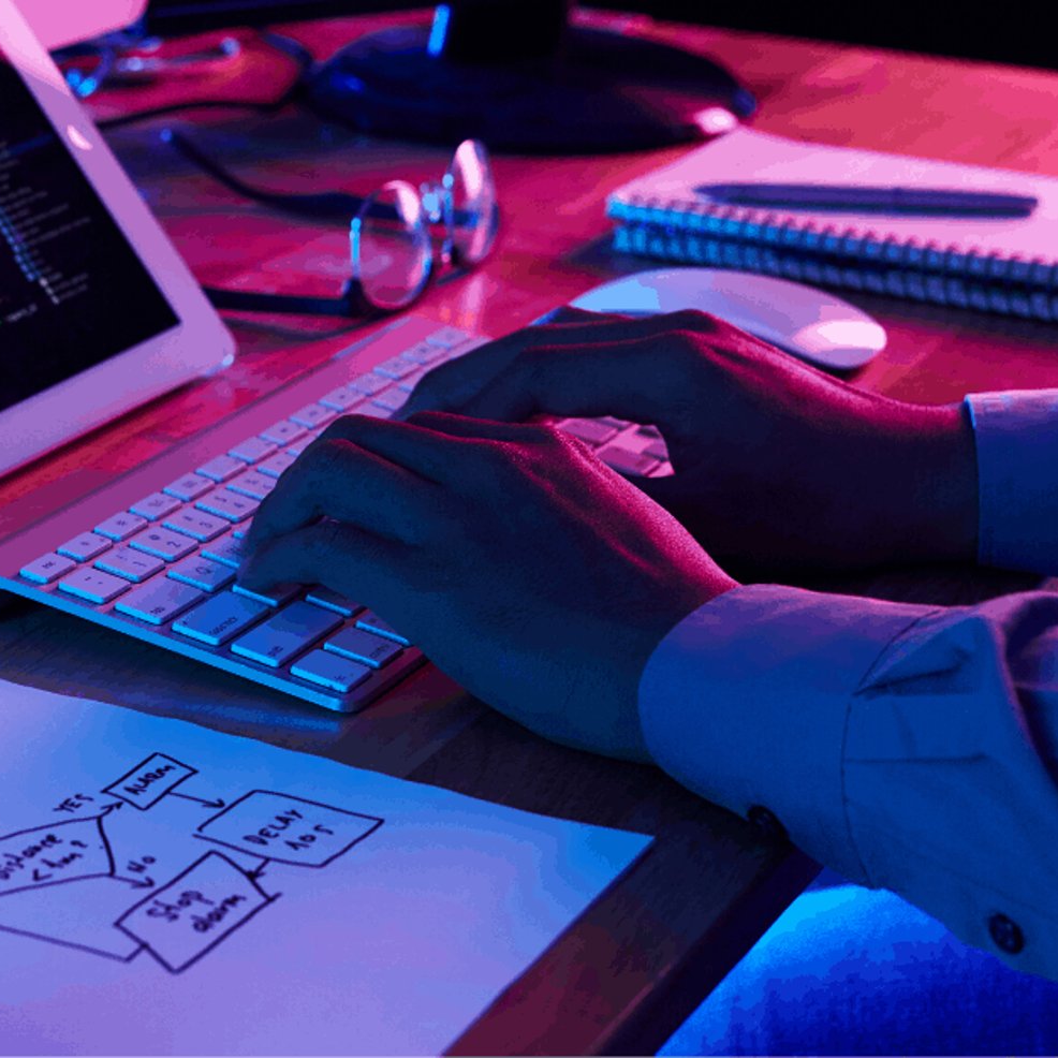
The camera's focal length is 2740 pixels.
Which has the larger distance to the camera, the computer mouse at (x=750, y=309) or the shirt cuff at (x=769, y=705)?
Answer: The computer mouse
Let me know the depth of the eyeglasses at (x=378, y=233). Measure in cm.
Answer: About 110.0cm
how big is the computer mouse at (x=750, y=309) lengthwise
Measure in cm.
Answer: About 12.6cm
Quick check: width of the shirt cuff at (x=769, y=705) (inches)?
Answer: About 2.4in
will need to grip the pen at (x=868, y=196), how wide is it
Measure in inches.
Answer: About 0.3in
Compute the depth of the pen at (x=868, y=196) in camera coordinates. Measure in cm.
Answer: About 111.2cm
